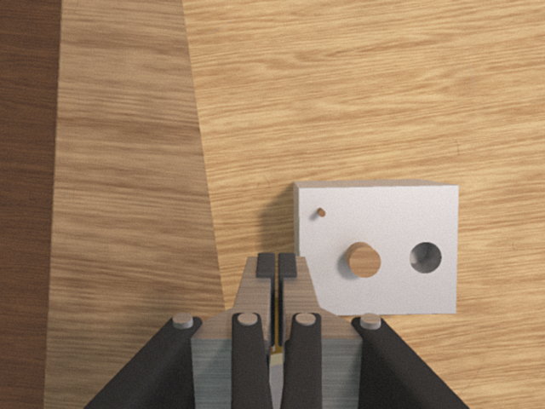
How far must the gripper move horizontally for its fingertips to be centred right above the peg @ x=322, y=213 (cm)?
3
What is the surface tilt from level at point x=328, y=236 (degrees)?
0
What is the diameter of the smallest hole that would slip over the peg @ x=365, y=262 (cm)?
2
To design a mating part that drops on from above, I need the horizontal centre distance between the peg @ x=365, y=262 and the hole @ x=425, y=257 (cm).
4
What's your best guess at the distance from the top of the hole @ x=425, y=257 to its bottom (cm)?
3
